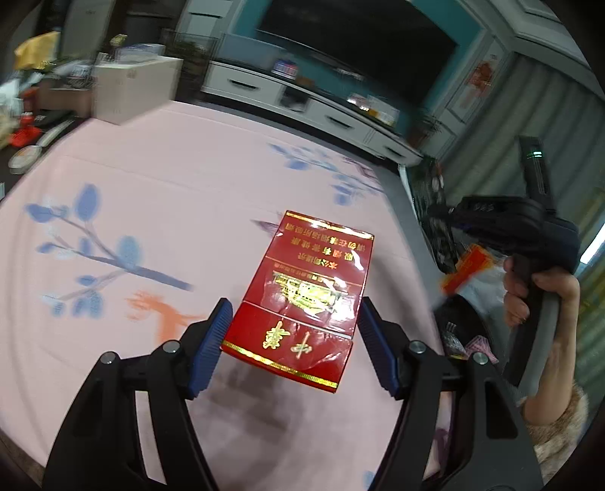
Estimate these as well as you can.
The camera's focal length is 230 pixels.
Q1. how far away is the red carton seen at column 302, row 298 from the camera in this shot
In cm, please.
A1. I'd estimate 11.2 cm.

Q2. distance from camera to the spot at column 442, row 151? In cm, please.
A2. Around 213.1 cm.

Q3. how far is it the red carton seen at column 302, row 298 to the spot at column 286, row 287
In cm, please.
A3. Roughly 1.0 cm in a straight line.

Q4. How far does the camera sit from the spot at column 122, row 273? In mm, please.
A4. It's 170 mm away.

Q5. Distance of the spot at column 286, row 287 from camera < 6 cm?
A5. No

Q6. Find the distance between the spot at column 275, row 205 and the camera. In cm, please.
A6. The camera is 32.1 cm from the spot at column 275, row 205.

